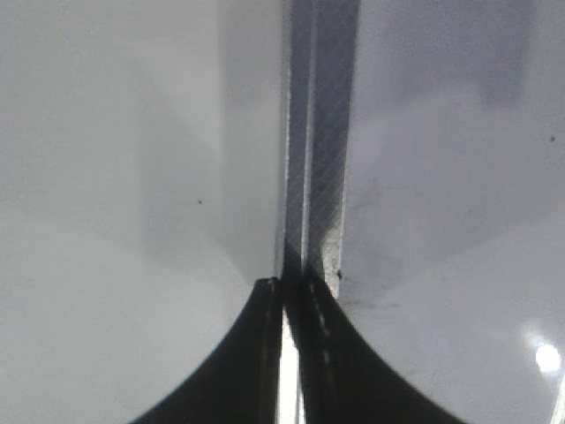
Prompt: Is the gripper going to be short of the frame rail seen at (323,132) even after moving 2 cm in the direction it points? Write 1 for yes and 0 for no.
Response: 0

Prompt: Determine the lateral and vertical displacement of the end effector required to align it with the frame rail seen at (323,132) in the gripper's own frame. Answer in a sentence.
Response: The horizontal and vertical correction to target the frame rail seen at (323,132) is 0.8 cm right and 5.2 cm up.

